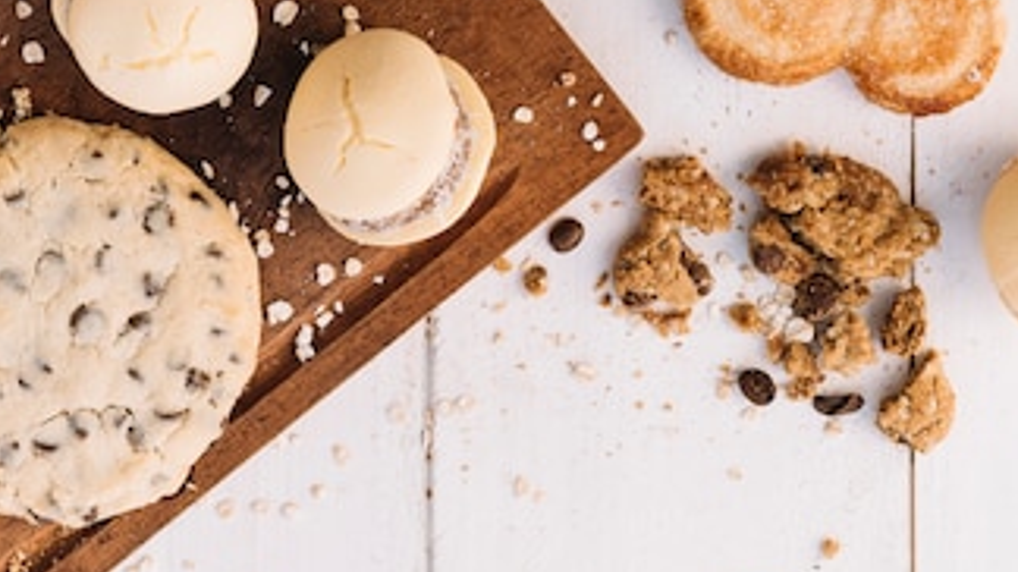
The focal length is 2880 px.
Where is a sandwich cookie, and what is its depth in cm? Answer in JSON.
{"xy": [388, 136], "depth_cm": 66.1}
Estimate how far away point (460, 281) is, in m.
0.70
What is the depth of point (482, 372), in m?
0.72
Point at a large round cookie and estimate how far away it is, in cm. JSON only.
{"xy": [67, 322], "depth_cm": 68.2}
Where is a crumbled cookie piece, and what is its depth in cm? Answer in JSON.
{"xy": [846, 215], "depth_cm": 71.4}
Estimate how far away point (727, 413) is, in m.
0.73
